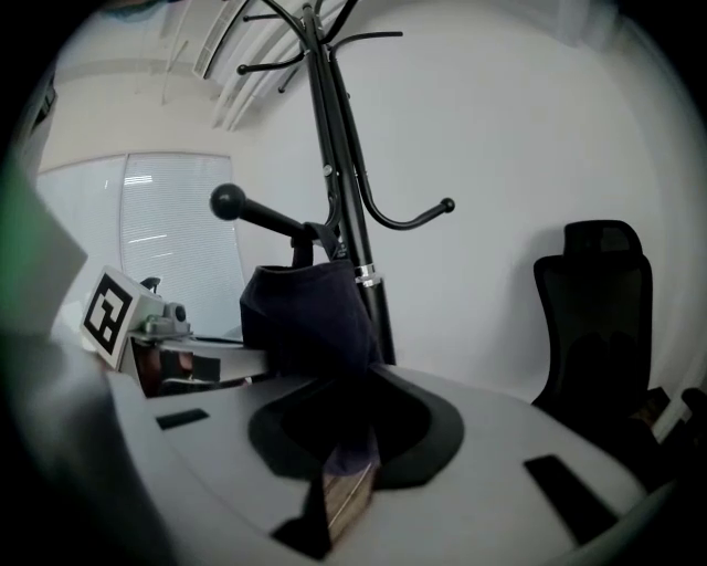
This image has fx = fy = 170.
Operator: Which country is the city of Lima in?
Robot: Peru
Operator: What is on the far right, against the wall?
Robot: It is a black office chair with a headrest.
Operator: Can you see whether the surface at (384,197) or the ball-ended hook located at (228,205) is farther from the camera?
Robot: The surface at (384,197), I'd say.
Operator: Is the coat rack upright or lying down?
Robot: Upright
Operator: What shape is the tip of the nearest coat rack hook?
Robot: Round, like a ball
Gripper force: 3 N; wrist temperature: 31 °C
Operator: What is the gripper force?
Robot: 3 N
